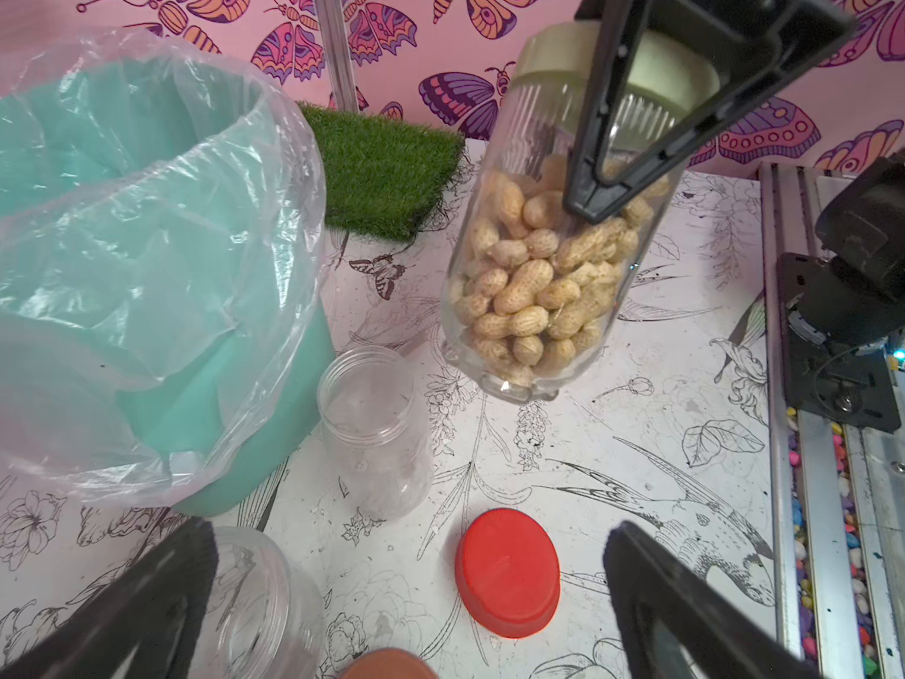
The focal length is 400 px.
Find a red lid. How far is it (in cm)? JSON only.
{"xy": [507, 571], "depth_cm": 26.5}
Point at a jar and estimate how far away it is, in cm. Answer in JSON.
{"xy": [393, 490], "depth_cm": 28.6}
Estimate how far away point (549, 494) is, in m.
0.322
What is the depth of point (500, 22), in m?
0.635
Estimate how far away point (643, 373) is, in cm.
38.5
